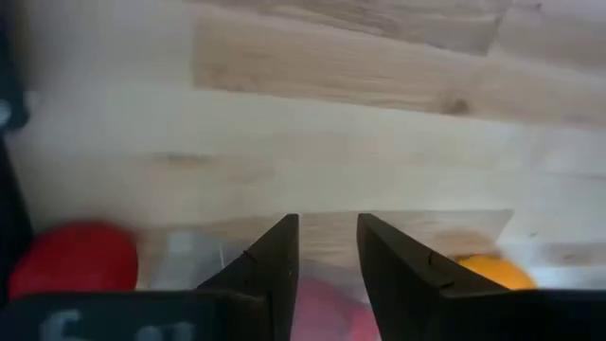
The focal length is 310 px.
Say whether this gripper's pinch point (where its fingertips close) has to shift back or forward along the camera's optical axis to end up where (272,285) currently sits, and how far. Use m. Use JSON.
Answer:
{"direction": "back", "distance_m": 0.050}

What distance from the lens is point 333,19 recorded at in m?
0.177

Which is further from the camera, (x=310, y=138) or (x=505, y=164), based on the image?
(x=505, y=164)

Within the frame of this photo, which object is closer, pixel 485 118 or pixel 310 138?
pixel 310 138

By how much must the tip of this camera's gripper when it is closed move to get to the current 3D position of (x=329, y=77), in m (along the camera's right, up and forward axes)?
(0.006, 0.080, 0.085)

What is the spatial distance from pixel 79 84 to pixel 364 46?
16.4 cm

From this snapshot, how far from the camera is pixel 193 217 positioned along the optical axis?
0.746 ft

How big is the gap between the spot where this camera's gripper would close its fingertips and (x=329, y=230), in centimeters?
16.1

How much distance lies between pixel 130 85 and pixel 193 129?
4.1 centimetres

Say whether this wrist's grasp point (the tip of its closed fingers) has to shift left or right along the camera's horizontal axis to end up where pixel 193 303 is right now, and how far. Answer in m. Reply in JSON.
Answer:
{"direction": "left", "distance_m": 0.023}

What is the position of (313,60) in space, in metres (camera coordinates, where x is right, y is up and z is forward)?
(0.005, 0.069, 0.187)

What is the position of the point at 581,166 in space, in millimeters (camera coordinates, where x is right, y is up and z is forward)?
(274, 8, 300)

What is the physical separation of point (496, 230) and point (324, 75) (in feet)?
0.864

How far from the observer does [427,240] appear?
1.005 ft

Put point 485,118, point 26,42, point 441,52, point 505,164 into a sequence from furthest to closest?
1. point 505,164
2. point 485,118
3. point 441,52
4. point 26,42

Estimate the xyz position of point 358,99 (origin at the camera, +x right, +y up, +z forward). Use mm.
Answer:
(36, 50, 208)

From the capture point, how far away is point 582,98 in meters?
0.253

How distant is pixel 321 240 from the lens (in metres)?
0.272

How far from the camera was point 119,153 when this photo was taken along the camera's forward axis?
0.621 feet

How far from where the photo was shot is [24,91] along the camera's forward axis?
15.1 cm

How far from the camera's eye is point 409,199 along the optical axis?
0.270 meters

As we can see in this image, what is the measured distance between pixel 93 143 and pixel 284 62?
0.125 meters

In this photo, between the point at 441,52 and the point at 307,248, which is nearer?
the point at 441,52

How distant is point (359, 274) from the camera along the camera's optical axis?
12.18 inches

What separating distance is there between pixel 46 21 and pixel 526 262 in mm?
496

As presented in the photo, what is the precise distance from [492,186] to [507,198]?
31mm

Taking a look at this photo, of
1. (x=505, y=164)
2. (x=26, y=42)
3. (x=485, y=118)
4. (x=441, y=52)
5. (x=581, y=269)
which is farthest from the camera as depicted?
(x=581, y=269)
